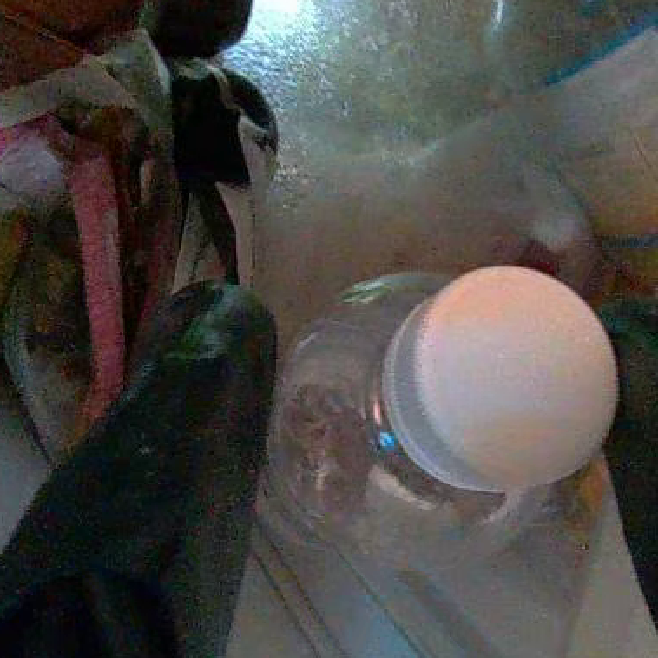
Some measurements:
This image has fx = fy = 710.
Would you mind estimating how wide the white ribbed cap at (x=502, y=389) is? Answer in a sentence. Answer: It's about 3 centimetres across.
